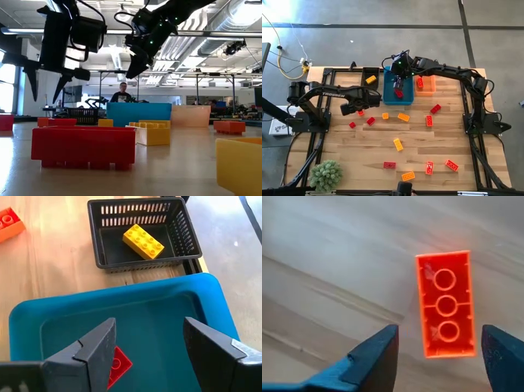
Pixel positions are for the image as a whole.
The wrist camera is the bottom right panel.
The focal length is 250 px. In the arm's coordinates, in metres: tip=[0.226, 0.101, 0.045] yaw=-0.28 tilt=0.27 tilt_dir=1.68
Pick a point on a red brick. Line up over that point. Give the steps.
Red brick: pixel (445, 302)
Where the gripper would land: (446, 318)
Offset right in the image ≈ -0.001 m
Offset up in the image ≈ 0.009 m
Image right, in the arm's axes = (cos(yaw), sin(yaw)) = (cos(-0.28), sin(-0.28)) = (0.961, -0.276)
Image up, in the arm's axes = (-sin(yaw), cos(yaw)) = (0.276, 0.961)
Move = offset right × image right + offset up × image up = -0.001 × (0.961, -0.276) + 0.009 × (0.276, 0.961) = (0.002, 0.009) m
Goal = tip + move = (0.226, 0.101) + (0.002, 0.009) = (0.228, 0.110) m
Length of the move = √(0.002² + 0.009²) = 0.009 m
Lined up before the move (within 0.02 m)? 0.009 < 0.02, so yes
